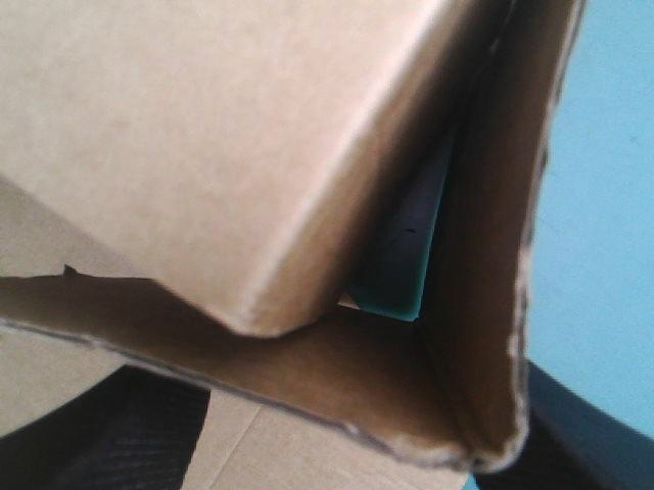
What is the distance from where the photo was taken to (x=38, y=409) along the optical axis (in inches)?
10.53

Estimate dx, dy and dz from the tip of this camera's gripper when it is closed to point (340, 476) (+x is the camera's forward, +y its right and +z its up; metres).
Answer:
(0.119, 0.006, -0.089)

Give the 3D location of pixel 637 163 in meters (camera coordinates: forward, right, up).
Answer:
(0.231, 0.141, 0.026)

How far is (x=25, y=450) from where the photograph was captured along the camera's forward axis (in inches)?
2.60

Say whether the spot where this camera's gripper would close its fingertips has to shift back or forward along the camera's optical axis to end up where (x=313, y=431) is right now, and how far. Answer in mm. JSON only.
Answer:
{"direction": "forward", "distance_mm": 122}

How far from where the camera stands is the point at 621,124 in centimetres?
23.3

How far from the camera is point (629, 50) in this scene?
23.3cm

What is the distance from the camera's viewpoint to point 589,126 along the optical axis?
0.770 feet

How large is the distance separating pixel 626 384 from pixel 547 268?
0.198ft

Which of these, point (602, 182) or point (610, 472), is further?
point (602, 182)

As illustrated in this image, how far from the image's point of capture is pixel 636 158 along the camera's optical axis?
231 mm

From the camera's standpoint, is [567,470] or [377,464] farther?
[377,464]

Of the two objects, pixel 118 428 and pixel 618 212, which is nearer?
pixel 118 428

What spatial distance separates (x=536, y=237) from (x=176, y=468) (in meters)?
0.19

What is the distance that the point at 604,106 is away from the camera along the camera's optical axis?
234 mm

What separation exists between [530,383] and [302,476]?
186mm

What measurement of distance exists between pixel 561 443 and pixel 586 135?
198mm

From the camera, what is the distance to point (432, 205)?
0.24 m

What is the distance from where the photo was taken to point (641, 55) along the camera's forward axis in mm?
233

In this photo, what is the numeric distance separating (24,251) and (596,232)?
0.942 ft

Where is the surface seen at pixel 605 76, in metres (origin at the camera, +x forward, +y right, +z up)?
(0.235, 0.129, 0.067)

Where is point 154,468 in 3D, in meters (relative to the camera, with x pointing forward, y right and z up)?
(0.088, -0.030, -0.043)

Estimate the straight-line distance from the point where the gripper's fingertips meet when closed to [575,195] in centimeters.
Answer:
16.6

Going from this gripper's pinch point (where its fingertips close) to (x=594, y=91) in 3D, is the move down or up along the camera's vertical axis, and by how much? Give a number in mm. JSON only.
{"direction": "up", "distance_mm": 92}
